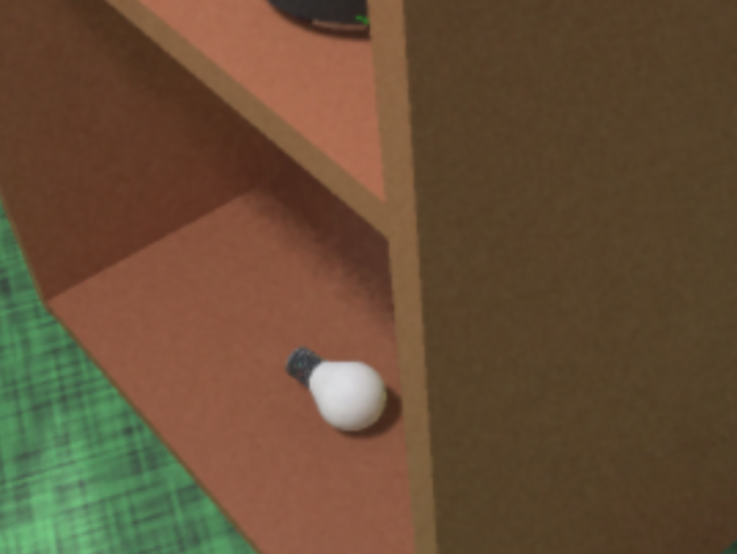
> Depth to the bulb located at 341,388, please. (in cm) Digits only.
59.5
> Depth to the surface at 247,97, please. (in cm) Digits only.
32.0
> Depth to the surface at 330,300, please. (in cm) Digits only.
68.0
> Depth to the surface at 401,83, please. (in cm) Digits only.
25.0
